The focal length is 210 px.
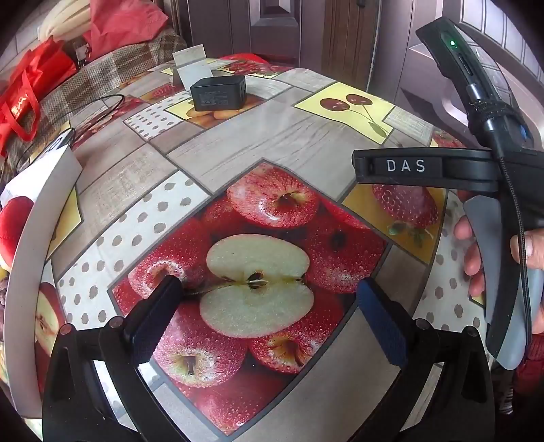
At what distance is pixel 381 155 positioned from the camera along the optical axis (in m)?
0.10

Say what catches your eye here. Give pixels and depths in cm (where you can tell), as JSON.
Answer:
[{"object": "bare apple print mid-tabletop", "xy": [292, 143], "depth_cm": 18.1}, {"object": "red cushion", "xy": [126, 20]}]

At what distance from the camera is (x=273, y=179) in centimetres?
15.5

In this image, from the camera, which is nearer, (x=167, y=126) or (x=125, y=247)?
(x=125, y=247)

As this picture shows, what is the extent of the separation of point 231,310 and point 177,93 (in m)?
0.35

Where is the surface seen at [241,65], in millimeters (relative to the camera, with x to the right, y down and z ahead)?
(-55, -314, 331)

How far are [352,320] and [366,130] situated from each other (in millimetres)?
191

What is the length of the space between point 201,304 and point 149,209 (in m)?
0.09

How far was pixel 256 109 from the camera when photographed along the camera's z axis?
22.7cm

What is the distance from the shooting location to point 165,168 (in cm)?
16.9

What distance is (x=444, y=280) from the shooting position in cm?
10.4

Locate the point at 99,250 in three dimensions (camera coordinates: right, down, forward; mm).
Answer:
(-131, 21, 122)

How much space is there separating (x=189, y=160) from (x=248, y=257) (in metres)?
0.11

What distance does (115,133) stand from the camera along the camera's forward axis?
0.728ft

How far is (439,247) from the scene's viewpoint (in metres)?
0.12

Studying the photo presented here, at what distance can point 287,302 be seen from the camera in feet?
0.35

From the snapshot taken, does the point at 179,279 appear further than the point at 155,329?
Yes

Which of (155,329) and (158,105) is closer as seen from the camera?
(155,329)
